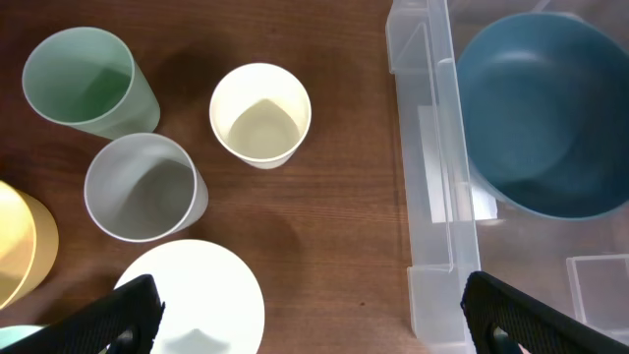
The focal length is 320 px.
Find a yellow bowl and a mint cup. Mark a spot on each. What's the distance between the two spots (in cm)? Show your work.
Yellow bowl: at (35, 225), depth: about 24.6 cm
Mint cup: at (88, 92), depth: about 28.6 cm
Offset in the image plane: about 11.5 cm
Depth offset = 28.6 - 24.6 = 4.0 cm
Straight-line distance = sqrt(offset in the image plane^2 + depth offset^2) = sqrt(11.5^2 + 4.0^2) = 12.2 cm
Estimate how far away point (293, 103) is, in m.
0.279
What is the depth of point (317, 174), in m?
0.320
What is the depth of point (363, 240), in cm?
31.2
